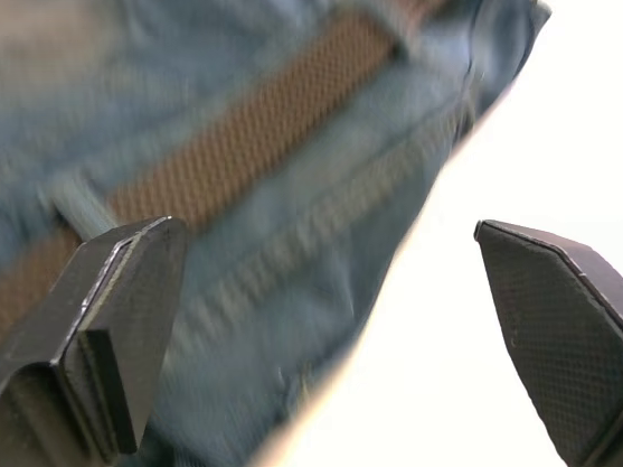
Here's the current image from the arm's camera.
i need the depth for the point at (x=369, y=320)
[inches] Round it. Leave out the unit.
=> 7
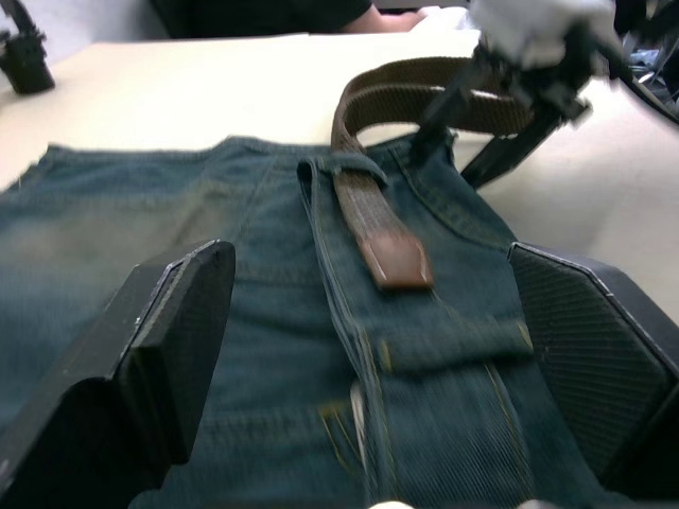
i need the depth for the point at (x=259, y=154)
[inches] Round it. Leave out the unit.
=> 14
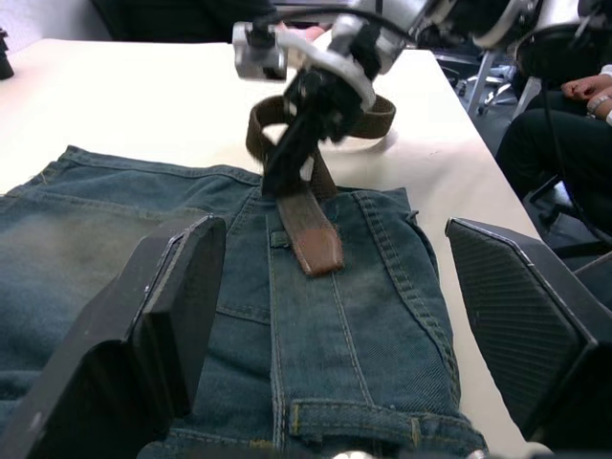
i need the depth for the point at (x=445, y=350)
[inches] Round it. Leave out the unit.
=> 8
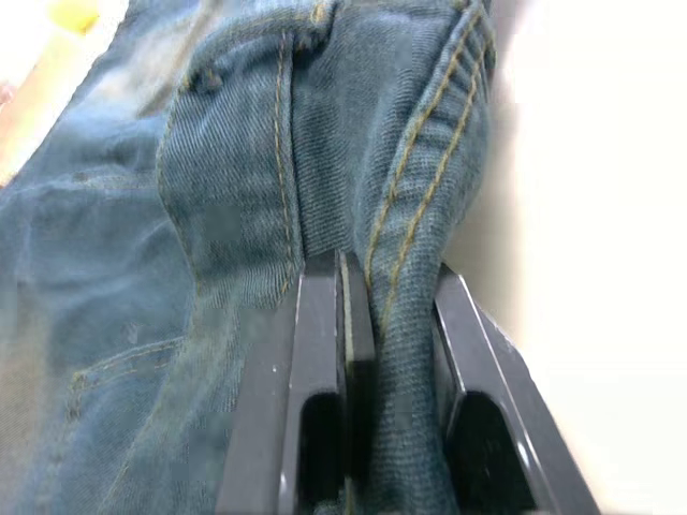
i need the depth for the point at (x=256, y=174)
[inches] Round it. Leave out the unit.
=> 4
